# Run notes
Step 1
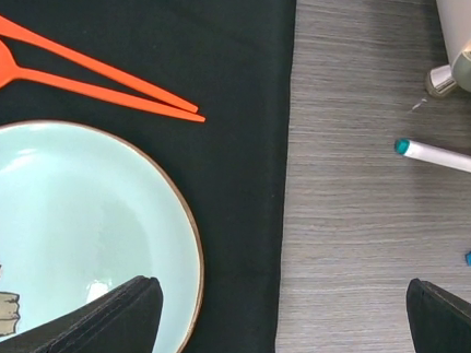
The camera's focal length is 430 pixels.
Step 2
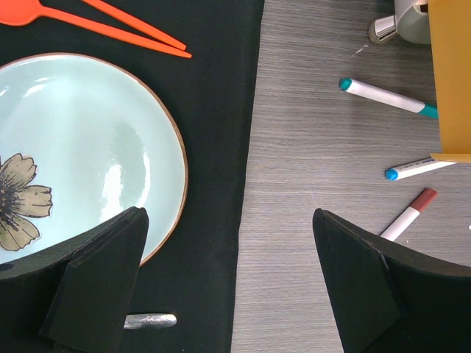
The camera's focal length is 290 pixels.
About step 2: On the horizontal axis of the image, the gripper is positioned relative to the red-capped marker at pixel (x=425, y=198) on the left.
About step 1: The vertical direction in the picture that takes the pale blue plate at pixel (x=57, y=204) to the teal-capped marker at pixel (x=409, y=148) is up.
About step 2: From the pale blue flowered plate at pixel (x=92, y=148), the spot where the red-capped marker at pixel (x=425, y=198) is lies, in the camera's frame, 13 in to the right, 2 in down and 2 in forward.
